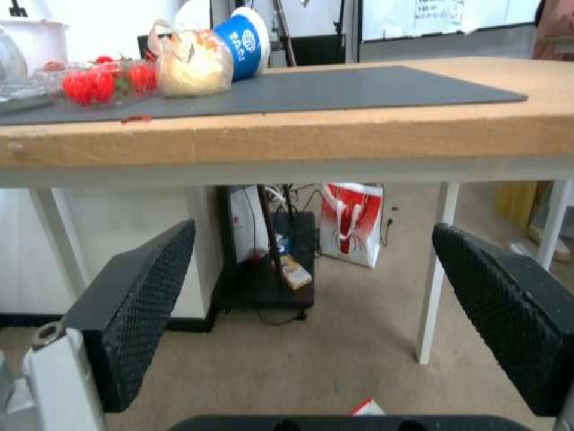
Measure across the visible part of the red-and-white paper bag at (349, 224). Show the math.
Actual size ≈ 28.5 cm
Edge pixels: (320, 223), (381, 226)
Apparent size = sqrt((381 - 320)^2 + (226 - 223)^2) = 61 px
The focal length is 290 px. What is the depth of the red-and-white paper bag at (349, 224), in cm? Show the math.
Distance from the camera = focal length * actual size / apparent size = 290 * 28.5 / 61 = 135.5 cm
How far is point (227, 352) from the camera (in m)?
1.031
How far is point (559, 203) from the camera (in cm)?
112.8
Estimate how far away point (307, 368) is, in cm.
96.4
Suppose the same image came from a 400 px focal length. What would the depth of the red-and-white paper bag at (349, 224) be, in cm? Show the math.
Distance from the camera = focal length * actual size / apparent size = 400 * 28.5 / 61 = 186.9 cm
